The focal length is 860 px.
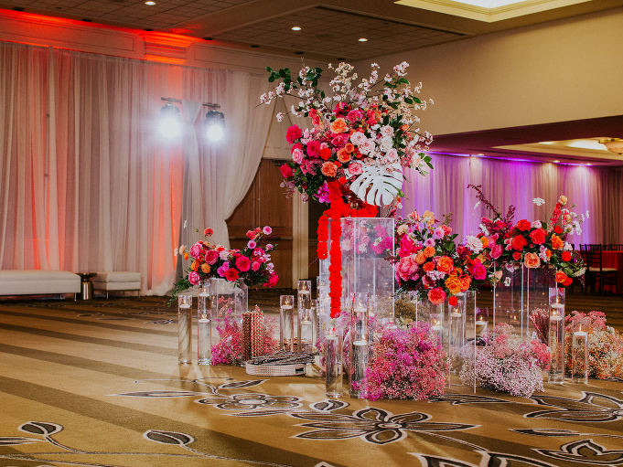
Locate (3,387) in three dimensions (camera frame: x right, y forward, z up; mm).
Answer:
(-1796, 5008, -896)

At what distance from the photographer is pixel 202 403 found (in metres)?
4.57

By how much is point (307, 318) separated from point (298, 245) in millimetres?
9969

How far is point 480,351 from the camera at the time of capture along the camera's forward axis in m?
5.14

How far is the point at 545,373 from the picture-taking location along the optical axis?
5.64 metres

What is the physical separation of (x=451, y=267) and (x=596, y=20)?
29.2ft

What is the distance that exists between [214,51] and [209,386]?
1060cm

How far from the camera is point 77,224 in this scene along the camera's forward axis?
13.1m

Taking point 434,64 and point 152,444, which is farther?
point 434,64

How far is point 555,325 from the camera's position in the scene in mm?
5364

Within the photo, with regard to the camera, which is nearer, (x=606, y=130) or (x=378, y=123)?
(x=378, y=123)

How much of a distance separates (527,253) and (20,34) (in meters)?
9.56

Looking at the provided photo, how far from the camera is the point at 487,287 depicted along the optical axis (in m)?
18.4

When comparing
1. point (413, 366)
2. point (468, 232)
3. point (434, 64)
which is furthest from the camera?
point (468, 232)

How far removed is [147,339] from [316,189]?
103 inches

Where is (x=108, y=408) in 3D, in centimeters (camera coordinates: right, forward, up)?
(-104, 442, -90)

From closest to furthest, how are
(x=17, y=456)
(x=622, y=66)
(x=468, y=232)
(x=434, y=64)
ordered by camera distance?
(x=17, y=456), (x=622, y=66), (x=434, y=64), (x=468, y=232)

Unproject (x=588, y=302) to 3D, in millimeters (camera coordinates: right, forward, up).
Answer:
(4348, 13606, -1076)

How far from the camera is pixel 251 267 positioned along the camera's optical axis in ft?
20.5

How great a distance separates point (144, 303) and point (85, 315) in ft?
6.82

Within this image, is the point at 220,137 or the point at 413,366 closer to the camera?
the point at 413,366

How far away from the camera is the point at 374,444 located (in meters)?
3.69

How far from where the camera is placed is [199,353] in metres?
5.99
